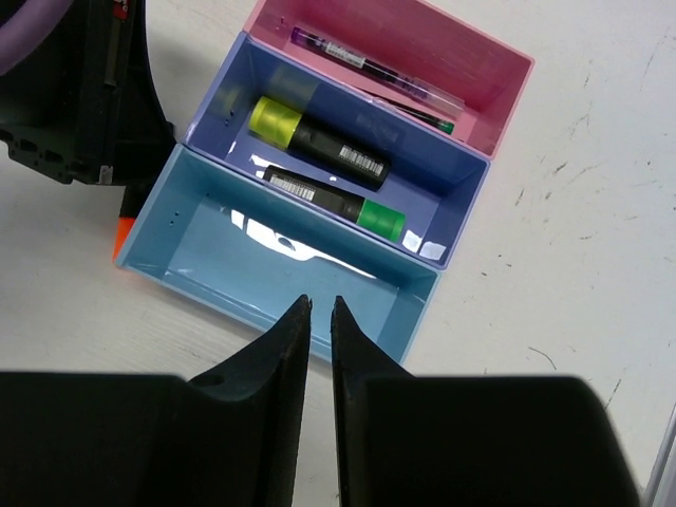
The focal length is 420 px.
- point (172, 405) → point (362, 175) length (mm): 272
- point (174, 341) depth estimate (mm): 289
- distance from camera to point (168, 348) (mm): 289
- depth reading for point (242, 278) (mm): 294
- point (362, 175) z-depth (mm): 298
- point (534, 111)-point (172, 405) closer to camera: point (172, 405)
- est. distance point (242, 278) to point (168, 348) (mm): 71
